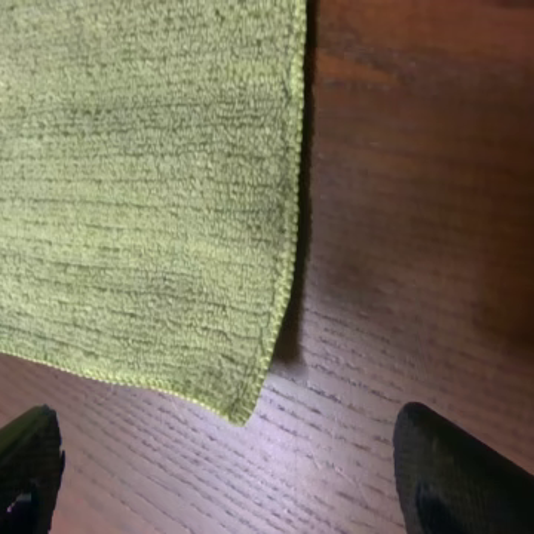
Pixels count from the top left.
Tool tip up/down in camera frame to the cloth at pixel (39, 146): up
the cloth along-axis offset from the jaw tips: 10.2 cm
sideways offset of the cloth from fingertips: left 6.6 cm
